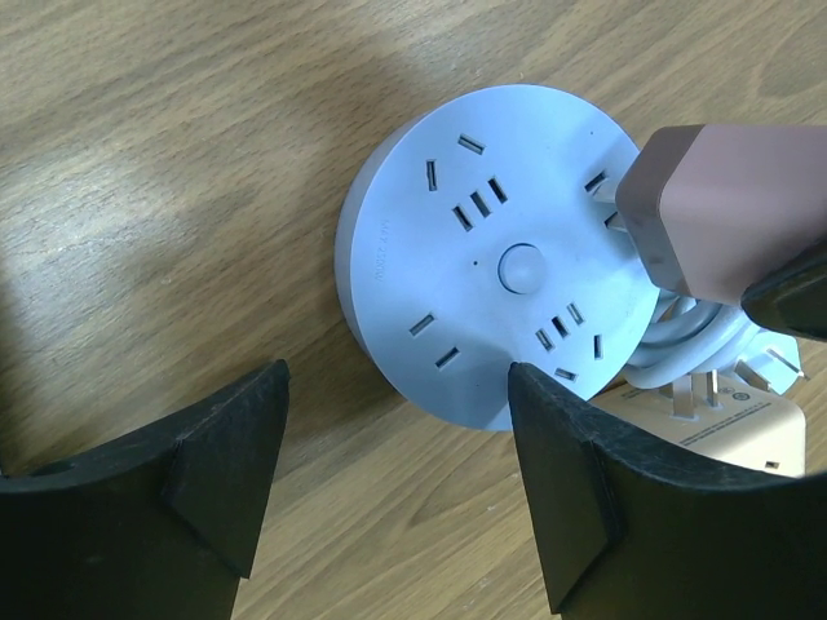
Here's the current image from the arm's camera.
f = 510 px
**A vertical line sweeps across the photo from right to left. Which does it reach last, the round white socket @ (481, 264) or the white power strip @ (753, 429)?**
the round white socket

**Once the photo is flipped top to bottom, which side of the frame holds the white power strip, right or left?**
right

